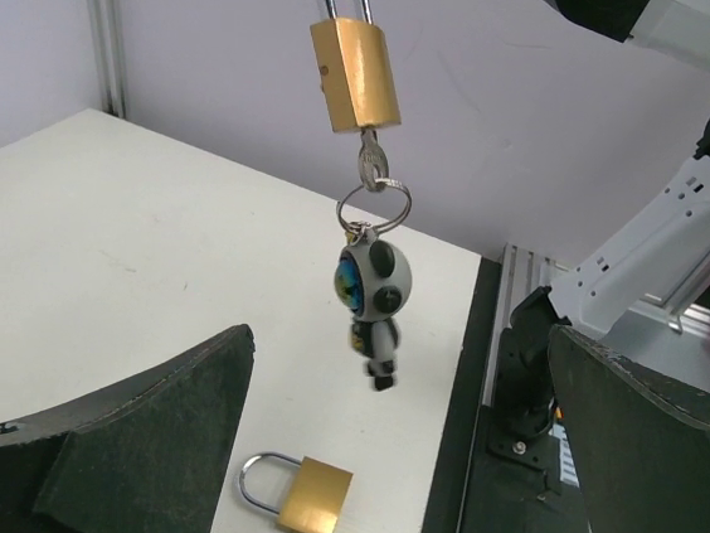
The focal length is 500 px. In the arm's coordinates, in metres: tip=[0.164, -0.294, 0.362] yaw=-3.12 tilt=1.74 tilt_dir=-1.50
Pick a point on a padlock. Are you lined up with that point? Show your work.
Padlock: pixel (356, 71)
Going straight down, the gripper lands: below the picture
Error right in the picture ≈ -0.029 m
Error up in the picture ≈ 0.026 m
Picture right, in the arm's axes = (cos(yaw), sin(yaw)) = (cos(-3.12), sin(-3.12)) = (-1.000, -0.022)
Picture up, in the arm's axes = (-sin(yaw), cos(yaw)) = (0.022, -1.000)
Move = error right × picture right + error up × picture up = -0.029 × (-1.000, -0.022) + 0.026 × (0.022, -1.000) = (0.030, -0.025) m
New position = tip + move = (0.164, -0.294) + (0.030, -0.025) = (0.194, -0.319) m
Distance to move = √(0.030² + (-0.025)²) = 0.039 m
Lined up (within 0.02 m)? 0.039 ≥ 0.02, so no
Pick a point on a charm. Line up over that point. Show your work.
Charm: pixel (374, 291)
Going straight down, the gripper lands: below the picture
Error right in the picture ≈ -0.010 m
Error up in the picture ≈ 0.010 m
Picture right, in the arm's axes = (cos(yaw), sin(yaw)) = (cos(-3.12), sin(-3.12)) = (-1.000, -0.022)
Picture up, in the arm's axes = (-sin(yaw), cos(yaw)) = (0.022, -1.000)
Move = error right × picture right + error up × picture up = -0.010 × (-1.000, -0.022) + 0.010 × (0.022, -1.000) = (0.010, -0.010) m
New position = tip + move = (0.164, -0.294) + (0.010, -0.010) = (0.174, -0.304) m
Distance to move = √(0.010² + (-0.010)²) = 0.014 m
Lined up before moving (within 0.02 m)? 0.014 < 0.02, so yes
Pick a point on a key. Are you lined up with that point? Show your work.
Key: pixel (370, 161)
Going straight down, the gripper lands: below the picture
Error right in the picture ≈ -0.021 m
Error up in the picture ≈ 0.020 m
Picture right, in the arm's axes = (cos(yaw), sin(yaw)) = (cos(-3.12), sin(-3.12)) = (-1.000, -0.022)
Picture up, in the arm's axes = (-sin(yaw), cos(yaw)) = (0.022, -1.000)
Move = error right × picture right + error up × picture up = -0.021 × (-1.000, -0.022) + 0.020 × (0.022, -1.000) = (0.021, -0.020) m
New position = tip + move = (0.164, -0.294) + (0.021, -0.020) = (0.185, -0.314) m
Distance to move = √(0.021² + (-0.020)²) = 0.029 m
Lined up (within 0.02 m)? 0.029 ≥ 0.02, so no
